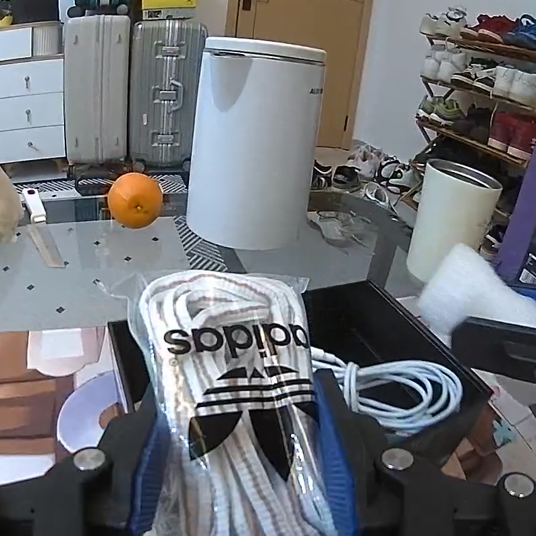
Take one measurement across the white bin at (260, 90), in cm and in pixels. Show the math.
Actual size: about 13.1 cm
Opposite edges: (193, 137), (313, 152)
Size in pixels = sqrt((313 - 193)^2 + (152 - 137)^2) = 121 px
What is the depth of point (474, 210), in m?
0.35
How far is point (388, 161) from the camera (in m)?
2.07
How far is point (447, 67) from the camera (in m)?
1.46
